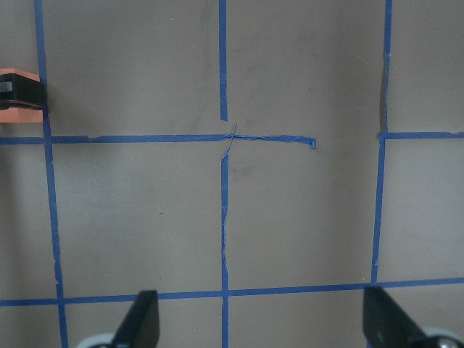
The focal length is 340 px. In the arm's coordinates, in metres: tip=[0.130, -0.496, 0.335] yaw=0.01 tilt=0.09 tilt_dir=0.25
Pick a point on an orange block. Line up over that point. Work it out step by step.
Orange block: at (13, 115)
Going straight down, the gripper lands at: (222, 196)
Offset right in the picture ≈ -0.251 m
Offset up in the picture ≈ 0.116 m
Picture right, in the arm's axes = (cos(yaw), sin(yaw)) = (cos(0.01), sin(0.01)) = (1.000, 0.010)
Picture up, in the arm's axes = (-sin(yaw), cos(yaw)) = (-0.010, 1.000)
Move = offset right × picture right + offset up × picture up = -0.251 × (1.000, 0.010) + 0.116 × (-0.010, 1.000) = (-0.252, 0.113) m
Target = tip + move = (0.130, -0.496) + (-0.252, 0.113) = (-0.122, -0.383) m
Length of the move = √((-0.252)² + 0.113²) = 0.276 m
Lined up already (within 0.02 m)? 0.276 ≥ 0.02, so no
